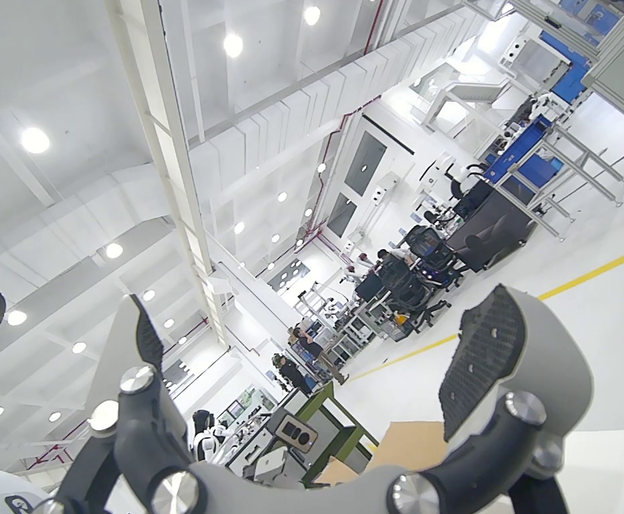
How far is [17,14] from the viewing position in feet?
8.138

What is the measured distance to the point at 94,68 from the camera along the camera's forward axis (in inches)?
123.93

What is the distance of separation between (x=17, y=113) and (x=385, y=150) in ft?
18.849

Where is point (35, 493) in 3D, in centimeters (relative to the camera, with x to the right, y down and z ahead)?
(-32.9, 27.9, 32.7)

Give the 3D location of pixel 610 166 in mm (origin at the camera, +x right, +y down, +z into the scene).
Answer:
(2607, -808, 2710)

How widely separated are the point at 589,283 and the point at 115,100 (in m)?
4.549

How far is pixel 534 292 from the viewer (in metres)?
2.437

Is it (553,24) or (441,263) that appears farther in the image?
(441,263)

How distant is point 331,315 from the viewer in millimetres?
6041

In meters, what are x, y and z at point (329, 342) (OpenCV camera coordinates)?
(0.261, 1.635, 5.961)

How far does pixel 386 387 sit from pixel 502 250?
2257 millimetres

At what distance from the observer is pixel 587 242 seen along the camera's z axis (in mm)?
2305

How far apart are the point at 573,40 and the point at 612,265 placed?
196.1cm

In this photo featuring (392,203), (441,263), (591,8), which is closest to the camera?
(591,8)

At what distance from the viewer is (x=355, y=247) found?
6401 mm

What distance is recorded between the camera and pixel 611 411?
3.565 feet

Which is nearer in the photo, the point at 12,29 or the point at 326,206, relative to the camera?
the point at 12,29

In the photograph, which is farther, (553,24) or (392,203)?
(392,203)

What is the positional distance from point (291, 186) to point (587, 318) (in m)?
5.440

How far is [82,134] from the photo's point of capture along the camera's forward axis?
11.112 ft

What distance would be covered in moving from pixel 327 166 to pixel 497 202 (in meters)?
3.617

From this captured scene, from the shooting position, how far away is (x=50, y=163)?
329.8 centimetres

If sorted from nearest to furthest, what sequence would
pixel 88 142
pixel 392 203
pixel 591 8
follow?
1. pixel 591 8
2. pixel 88 142
3. pixel 392 203
